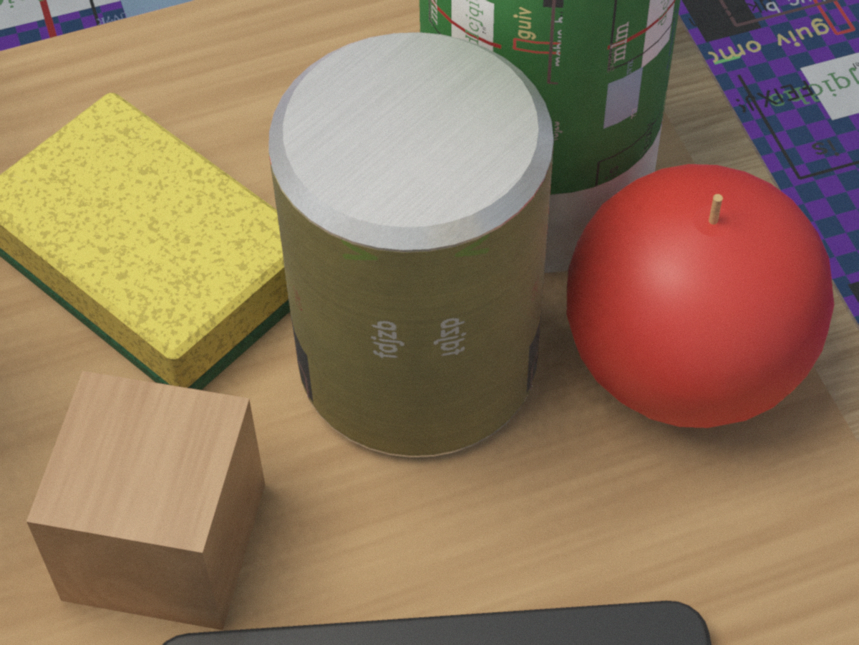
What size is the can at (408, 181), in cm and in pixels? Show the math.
Real size ≈ 12.6 cm
Endpoints: (388, 454), (419, 32)
Size in pixels = √((419 − 388)² + (454 − 32)²) = 423 px
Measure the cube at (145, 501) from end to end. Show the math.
Real size ≈ 6.7 cm
Endpoints: (125, 612), (167, 384)
Size in pixels = √((167 − 125)² + (612 − 384)²) = 232 px
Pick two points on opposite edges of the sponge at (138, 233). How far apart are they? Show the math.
Real size ≈ 9.6 cm
Endpoints: (34, 149), (263, 334)
Size in pixels = √((263 − 34)² + (334 − 149)²) = 294 px
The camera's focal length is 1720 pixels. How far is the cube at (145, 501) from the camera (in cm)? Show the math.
Distance from the camera = focal length × real size ÷ size in pixels = 1720 × 6.7 ÷ 232 = 49.7 cm
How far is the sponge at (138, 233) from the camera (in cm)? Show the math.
Distance from the camera = focal length × real size ÷ size in pixels = 1720 × 9.6 ÷ 294 = 56.2 cm
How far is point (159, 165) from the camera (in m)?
0.545
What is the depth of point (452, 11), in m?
0.474
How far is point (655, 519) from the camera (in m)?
0.502
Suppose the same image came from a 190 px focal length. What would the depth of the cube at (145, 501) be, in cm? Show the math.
Distance from the camera = focal length × real size ÷ size in pixels = 190 × 6.7 ÷ 232 = 5.5 cm
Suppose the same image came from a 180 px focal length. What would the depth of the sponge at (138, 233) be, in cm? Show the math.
Distance from the camera = focal length × real size ÷ size in pixels = 180 × 9.6 ÷ 294 = 5.9 cm
